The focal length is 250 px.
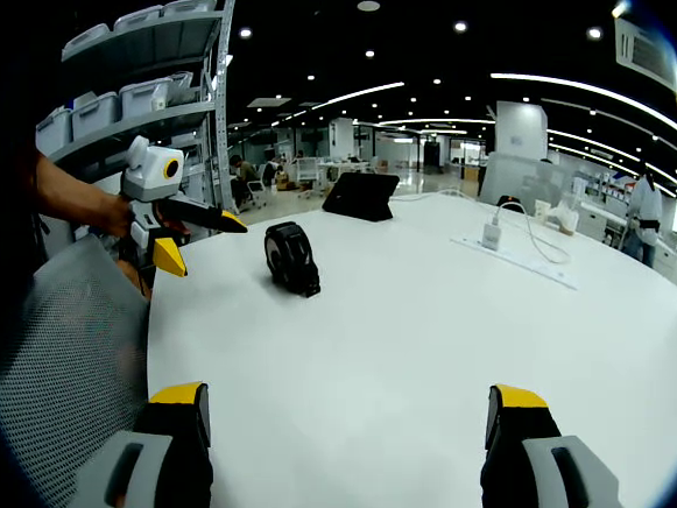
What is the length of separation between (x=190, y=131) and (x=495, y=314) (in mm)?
1728

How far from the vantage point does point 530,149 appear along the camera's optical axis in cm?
346.8

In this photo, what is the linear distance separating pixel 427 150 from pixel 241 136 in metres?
4.31

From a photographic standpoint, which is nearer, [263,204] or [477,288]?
[477,288]

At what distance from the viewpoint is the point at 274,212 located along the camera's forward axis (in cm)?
369.6

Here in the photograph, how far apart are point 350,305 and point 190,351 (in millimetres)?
198

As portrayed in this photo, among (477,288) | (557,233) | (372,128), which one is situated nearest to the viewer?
(477,288)

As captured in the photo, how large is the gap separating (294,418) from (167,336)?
0.20 m

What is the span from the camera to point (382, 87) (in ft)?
13.71

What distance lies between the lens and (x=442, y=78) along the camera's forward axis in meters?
3.42

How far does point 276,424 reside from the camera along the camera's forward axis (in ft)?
0.50

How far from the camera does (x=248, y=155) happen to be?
532.5 cm

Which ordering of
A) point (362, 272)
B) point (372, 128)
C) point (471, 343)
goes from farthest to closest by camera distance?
point (372, 128) > point (362, 272) > point (471, 343)

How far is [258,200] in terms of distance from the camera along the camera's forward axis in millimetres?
4530

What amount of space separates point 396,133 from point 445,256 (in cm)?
547.5

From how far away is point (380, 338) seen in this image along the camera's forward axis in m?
0.24

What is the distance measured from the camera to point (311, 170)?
16.021 feet

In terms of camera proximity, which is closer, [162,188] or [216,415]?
[216,415]

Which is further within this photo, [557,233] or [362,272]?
[557,233]

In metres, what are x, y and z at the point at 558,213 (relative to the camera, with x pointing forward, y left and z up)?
(0.617, -0.788, 0.160)

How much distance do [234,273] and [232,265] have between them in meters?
0.04

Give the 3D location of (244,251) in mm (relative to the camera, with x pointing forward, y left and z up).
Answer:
(483, 194, 7)

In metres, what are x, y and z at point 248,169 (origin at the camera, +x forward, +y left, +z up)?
(4.193, 1.669, 1.577)
